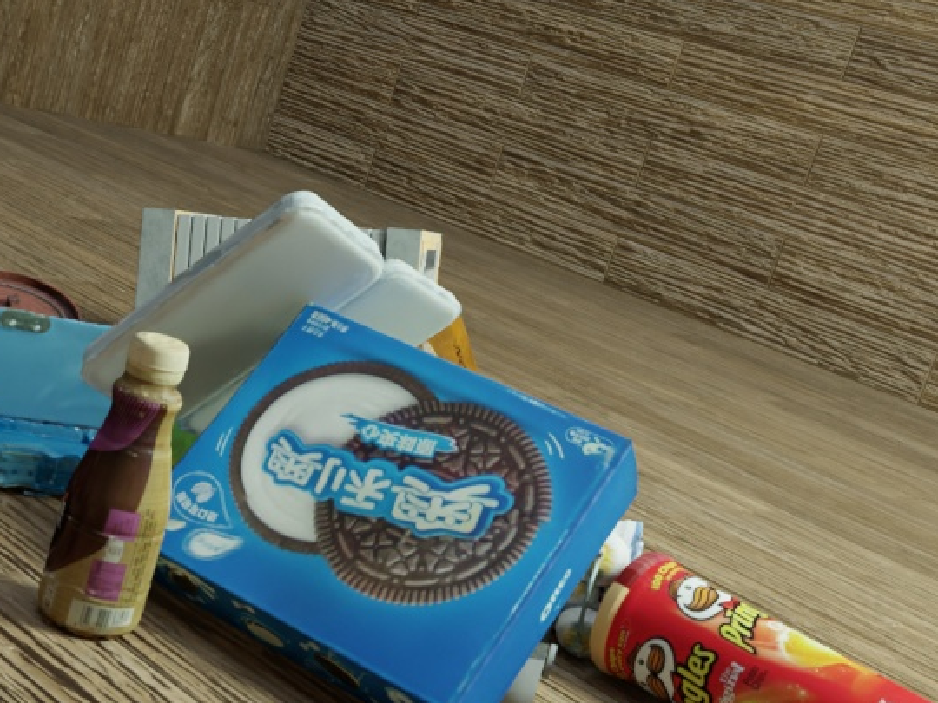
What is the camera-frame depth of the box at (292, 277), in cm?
106.2
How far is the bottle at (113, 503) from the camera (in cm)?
87.2
